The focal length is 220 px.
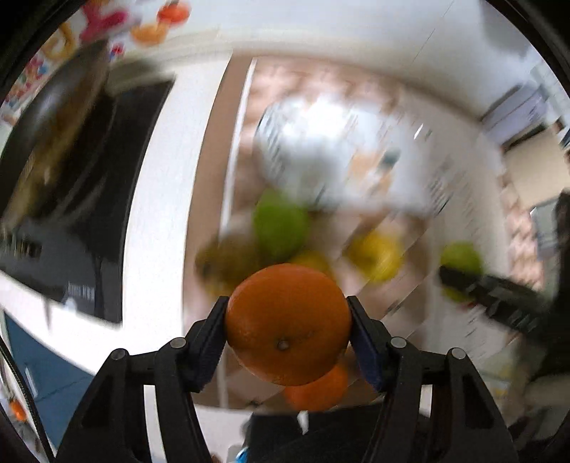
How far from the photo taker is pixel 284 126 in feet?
0.796

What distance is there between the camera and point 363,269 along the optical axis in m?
0.203

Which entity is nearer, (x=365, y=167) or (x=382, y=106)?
(x=365, y=167)

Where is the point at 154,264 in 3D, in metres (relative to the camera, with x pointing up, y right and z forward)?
(-0.026, -0.152, 0.217)

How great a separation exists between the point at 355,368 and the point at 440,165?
300 millimetres

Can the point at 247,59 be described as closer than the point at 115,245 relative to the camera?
No

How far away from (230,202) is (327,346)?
193 millimetres

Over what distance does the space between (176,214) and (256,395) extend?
8.96 inches

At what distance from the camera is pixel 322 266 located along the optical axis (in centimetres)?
18.1

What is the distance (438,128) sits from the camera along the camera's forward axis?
0.934 ft

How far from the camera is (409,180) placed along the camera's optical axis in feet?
0.817

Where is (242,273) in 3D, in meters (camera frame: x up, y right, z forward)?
(-0.025, -0.034, 0.167)

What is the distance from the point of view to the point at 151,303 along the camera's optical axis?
8.23 inches

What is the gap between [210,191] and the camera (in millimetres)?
235

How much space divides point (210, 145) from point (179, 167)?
48 mm

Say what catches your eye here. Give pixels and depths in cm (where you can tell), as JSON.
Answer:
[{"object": "dark pan", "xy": [61, 142]}, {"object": "black hob", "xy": [107, 232], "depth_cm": 21.2}]

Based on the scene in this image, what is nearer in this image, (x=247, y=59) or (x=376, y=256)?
(x=376, y=256)

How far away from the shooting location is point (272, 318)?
8.1 cm
